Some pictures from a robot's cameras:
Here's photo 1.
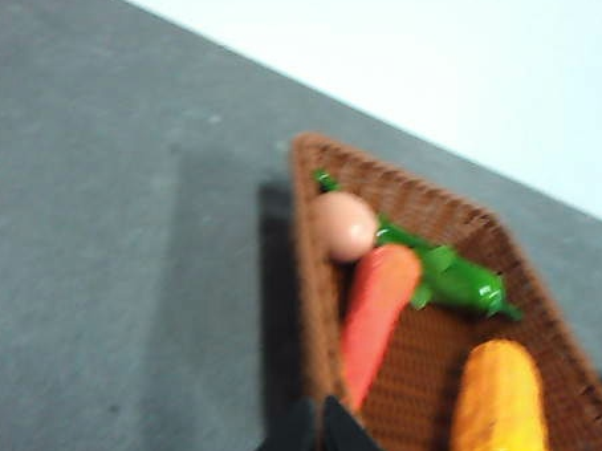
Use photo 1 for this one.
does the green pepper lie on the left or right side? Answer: right
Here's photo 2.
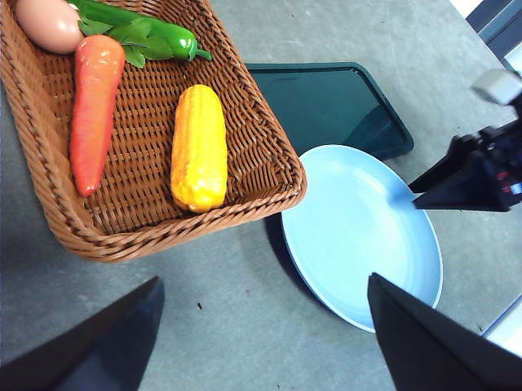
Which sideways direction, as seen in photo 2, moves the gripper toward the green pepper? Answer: left
